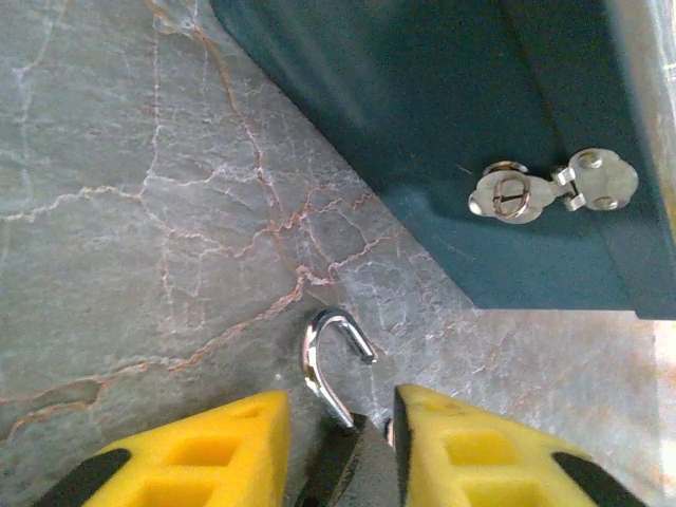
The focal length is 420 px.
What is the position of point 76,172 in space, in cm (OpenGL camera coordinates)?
(-4.7, 1.5, -7.6)

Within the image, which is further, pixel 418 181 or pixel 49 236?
pixel 418 181

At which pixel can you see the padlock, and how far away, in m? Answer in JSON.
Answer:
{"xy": [343, 470], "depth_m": 0.104}

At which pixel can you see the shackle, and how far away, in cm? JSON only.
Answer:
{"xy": [312, 356], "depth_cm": 10.9}

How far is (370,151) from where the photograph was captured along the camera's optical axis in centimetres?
12.0

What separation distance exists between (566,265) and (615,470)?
0.327 m

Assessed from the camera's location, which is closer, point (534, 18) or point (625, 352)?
point (534, 18)

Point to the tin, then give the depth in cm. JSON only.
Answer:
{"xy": [444, 127], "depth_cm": 10.1}

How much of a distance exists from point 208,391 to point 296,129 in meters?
0.072

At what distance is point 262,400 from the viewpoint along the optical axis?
8.4 centimetres

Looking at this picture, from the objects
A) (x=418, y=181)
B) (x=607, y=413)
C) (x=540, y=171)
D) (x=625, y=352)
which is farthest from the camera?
(x=625, y=352)

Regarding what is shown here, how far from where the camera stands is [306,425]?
11.0cm

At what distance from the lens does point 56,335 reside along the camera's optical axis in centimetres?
7.1

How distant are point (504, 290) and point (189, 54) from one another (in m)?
0.137

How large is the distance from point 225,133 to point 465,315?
127 mm

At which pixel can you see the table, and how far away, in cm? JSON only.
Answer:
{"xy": [127, 211], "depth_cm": 8.2}

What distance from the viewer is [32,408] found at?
0.068 metres

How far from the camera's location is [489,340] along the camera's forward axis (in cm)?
19.4

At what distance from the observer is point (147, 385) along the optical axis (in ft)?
0.268

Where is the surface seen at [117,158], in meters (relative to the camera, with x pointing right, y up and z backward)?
(-0.042, 0.019, -0.081)

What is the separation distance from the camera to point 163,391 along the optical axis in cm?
8.4
